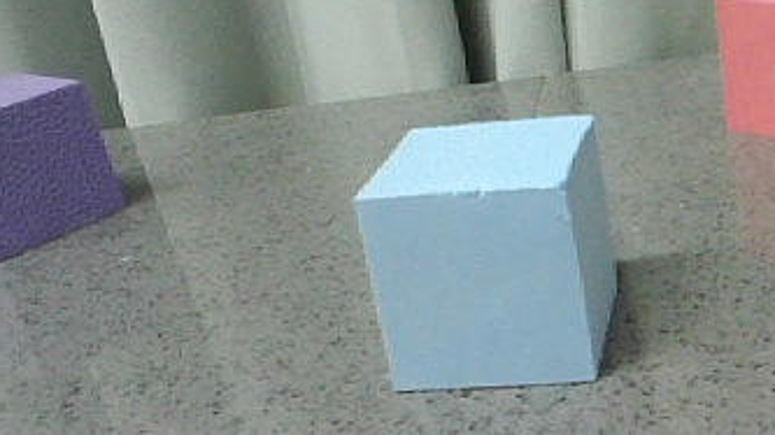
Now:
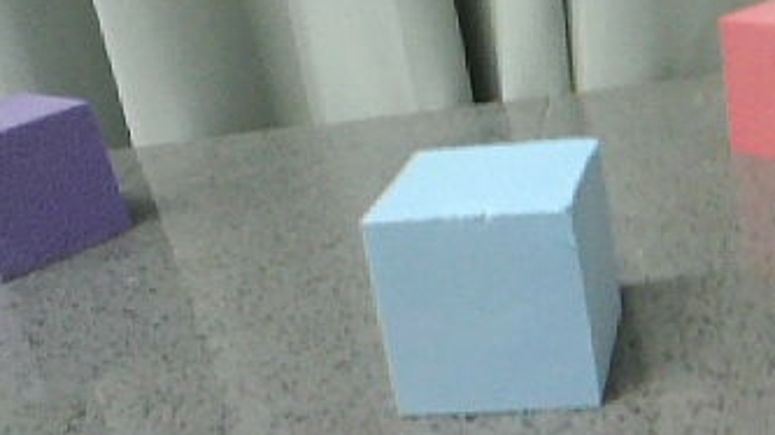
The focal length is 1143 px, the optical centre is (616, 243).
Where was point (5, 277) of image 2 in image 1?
[0, 257]
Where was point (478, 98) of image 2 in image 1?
[473, 78]
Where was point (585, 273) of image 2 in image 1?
[580, 247]
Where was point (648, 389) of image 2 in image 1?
[643, 363]
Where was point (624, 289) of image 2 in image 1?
[620, 265]
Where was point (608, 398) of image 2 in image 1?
[604, 373]
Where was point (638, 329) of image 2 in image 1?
[634, 304]
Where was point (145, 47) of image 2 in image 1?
[139, 29]
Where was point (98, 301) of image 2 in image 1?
[94, 280]
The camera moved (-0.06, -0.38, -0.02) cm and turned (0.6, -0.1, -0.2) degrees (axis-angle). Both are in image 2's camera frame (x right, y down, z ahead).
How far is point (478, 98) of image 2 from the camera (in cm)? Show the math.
In image 1: (473, 78)
Lens distortion: small
With the camera's turn undone = (473, 78) rotated by (-0.6, 0.1, 0.2) degrees = (476, 90)
Disparity in y = 90 − 98 = -8 px, too small to triangulate
Depth ≈ 66.9 cm
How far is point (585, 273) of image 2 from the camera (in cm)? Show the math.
In image 1: (580, 247)
Lens distortion: small
With the camera's turn undone = (580, 247) rotated by (-0.6, 0.1, 0.2) degrees = (582, 259)
Disparity in y = 259 − 273 = -14 px
Pixels from centre = 259 − 243 = 16 px
Depth = (focal length × move down − pixels from centre × move ahead) ÷ disparity = (1143 × (-0.38) − 16 × (-0.02)) ÷ (-14) = (-434.34 − (-0.32)) ÷ (-14) = -434.02 ÷ (-14) = 31.0 cm
